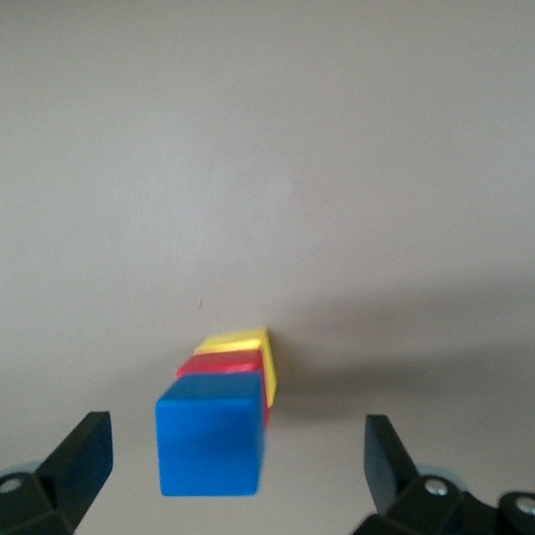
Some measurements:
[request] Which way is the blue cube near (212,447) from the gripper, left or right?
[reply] Left.
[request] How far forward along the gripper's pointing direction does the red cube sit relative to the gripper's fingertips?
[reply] 8.9 centimetres.
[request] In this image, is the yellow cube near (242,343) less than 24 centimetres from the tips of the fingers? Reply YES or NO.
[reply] YES.
